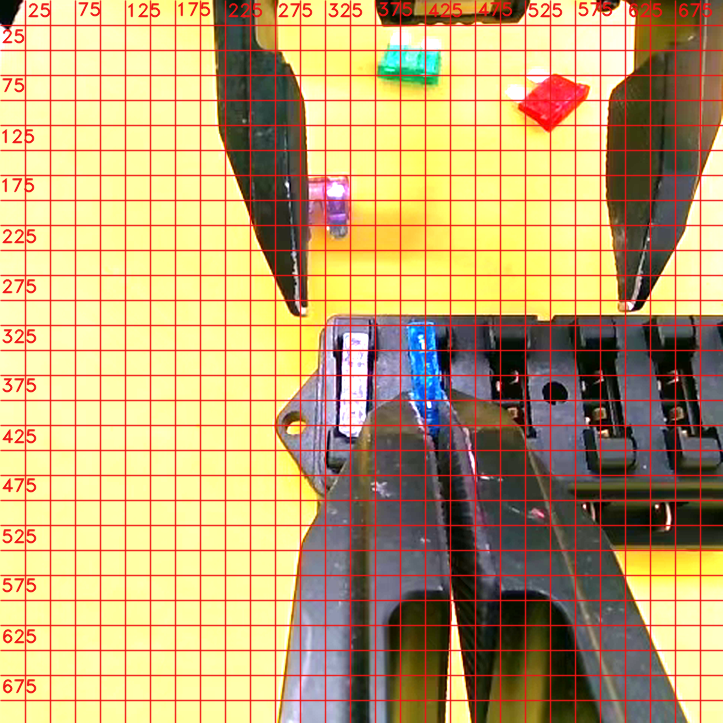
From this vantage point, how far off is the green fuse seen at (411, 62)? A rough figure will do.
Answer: about 7 in
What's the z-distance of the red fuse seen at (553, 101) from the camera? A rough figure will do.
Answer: about 7 in
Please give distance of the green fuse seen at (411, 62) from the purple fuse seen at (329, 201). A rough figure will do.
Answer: about 2 in
